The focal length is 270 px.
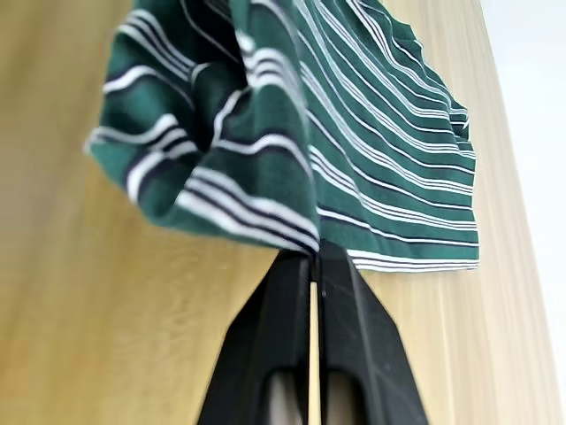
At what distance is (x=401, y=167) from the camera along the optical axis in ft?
0.833

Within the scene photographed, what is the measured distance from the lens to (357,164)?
8.22 inches

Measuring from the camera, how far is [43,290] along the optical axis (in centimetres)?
9.2

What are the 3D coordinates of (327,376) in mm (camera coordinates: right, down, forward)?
(8, 30, 54)

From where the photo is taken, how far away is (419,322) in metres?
0.229

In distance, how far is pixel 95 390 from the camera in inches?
3.79

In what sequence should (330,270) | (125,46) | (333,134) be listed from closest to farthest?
(330,270) < (125,46) < (333,134)

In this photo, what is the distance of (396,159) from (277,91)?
18.3 centimetres

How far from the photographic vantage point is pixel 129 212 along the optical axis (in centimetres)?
11.1

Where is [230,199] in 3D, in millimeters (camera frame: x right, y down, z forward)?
(-20, -10, 94)

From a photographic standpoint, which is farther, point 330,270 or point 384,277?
point 384,277

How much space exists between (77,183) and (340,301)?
106mm

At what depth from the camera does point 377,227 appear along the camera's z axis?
208 millimetres

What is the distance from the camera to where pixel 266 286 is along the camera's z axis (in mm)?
70

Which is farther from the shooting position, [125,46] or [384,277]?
[384,277]

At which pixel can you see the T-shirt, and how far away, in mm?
[353, 132], 213 mm

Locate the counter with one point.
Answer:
(71, 266)

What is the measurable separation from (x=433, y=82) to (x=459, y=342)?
28.9 cm

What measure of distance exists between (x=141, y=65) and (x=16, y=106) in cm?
4.6
